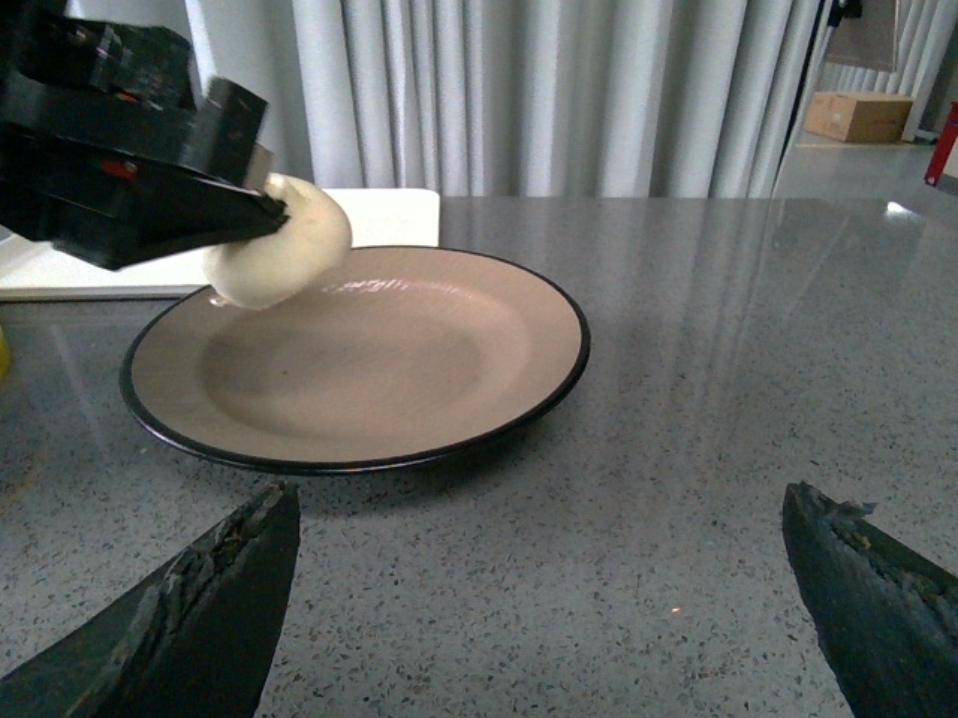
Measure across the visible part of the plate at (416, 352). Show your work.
True size ≈ 21.2 cm
Edge pixels: (121, 385), (588, 335)
Apparent size = sqrt((588 - 121)^2 + (385 - 335)^2) = 470 px
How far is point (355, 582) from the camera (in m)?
0.223
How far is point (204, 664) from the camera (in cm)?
7.3
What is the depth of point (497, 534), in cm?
24.5
